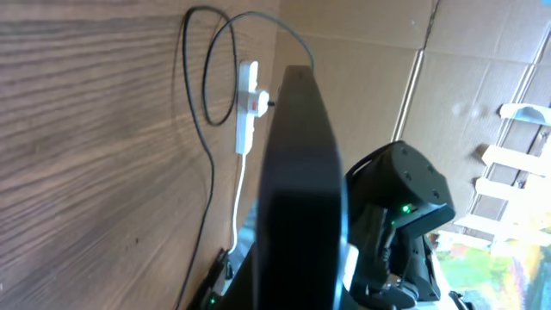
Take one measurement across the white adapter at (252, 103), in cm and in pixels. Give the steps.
Actual span ~ 20.2 cm
Endpoints: (250, 148), (254, 61)
Span in pixels = sqrt((254 - 250)**2 + (148 - 61)**2) = 87 px
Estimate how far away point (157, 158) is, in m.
0.325
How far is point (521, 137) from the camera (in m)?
0.863
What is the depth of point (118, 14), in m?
0.228
